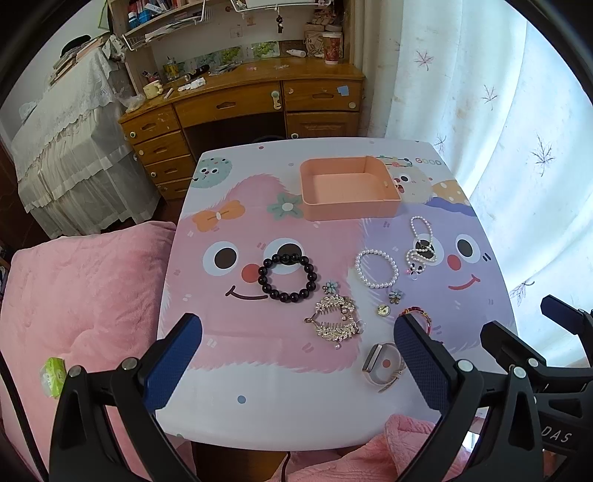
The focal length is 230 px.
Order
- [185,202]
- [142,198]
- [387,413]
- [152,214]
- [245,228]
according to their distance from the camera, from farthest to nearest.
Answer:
1. [152,214]
2. [142,198]
3. [185,202]
4. [245,228]
5. [387,413]

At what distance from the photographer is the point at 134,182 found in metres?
1.07

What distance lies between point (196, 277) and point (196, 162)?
3.133 ft

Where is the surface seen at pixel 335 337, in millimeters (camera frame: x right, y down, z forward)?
(58, 124, 308)

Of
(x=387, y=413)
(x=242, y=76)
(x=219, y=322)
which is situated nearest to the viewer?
(x=387, y=413)

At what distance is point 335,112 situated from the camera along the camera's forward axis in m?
0.86

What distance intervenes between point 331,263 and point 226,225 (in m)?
0.21

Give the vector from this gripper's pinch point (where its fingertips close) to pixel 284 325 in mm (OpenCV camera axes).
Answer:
(-15, 75, 194)

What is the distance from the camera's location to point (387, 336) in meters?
0.30

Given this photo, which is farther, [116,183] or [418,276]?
[116,183]

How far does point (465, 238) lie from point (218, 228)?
19.75 inches

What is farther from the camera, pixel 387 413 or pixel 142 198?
pixel 142 198

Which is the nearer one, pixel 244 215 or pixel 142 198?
pixel 244 215

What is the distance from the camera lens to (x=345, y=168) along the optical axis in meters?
0.46

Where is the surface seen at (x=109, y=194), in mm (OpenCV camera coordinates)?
(-1147, -354, 1022)

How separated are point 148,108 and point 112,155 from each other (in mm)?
364

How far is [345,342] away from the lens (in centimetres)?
30.5

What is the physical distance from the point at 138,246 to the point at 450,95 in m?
0.97

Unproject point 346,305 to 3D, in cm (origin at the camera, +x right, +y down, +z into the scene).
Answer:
(7.6, 8.0, 32.7)

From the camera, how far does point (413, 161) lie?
0.49 metres

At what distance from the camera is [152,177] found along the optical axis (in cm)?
110.9

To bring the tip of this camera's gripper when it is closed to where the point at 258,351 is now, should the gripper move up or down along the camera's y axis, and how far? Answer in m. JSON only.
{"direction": "down", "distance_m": 0.110}

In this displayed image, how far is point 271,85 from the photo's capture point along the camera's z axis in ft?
2.45

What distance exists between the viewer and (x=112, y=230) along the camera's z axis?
4.115 feet

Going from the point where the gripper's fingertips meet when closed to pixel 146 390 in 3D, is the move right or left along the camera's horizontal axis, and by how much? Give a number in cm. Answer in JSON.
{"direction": "left", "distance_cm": 5.2}

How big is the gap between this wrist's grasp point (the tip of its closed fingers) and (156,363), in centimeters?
8.3

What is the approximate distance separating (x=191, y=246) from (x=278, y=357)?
0.26m
